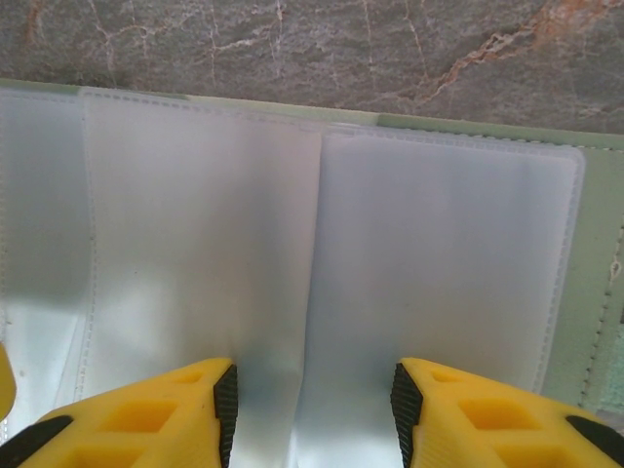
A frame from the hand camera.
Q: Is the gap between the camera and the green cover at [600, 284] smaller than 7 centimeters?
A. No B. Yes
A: A
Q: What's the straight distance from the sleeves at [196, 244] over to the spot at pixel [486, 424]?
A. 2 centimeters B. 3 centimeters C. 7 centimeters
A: C
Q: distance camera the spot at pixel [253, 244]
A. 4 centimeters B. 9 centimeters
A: B
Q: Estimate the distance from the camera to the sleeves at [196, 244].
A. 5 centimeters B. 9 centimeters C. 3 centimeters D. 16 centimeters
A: B
